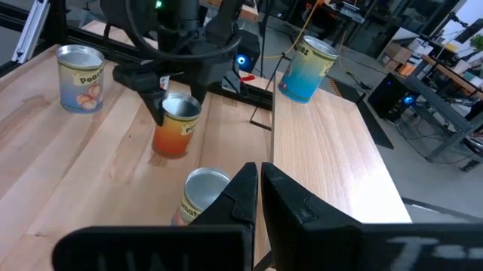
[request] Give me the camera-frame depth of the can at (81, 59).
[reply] Roughly 0.396 metres from the viewpoint.
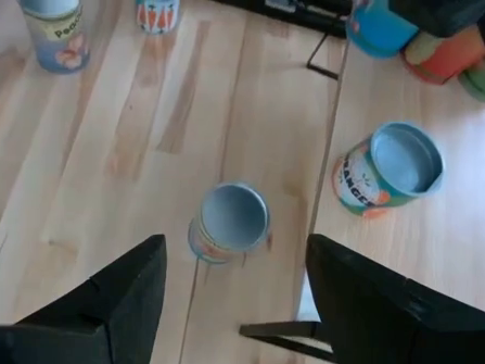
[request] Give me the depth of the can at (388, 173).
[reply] Roughly 0.259 metres from the viewpoint.
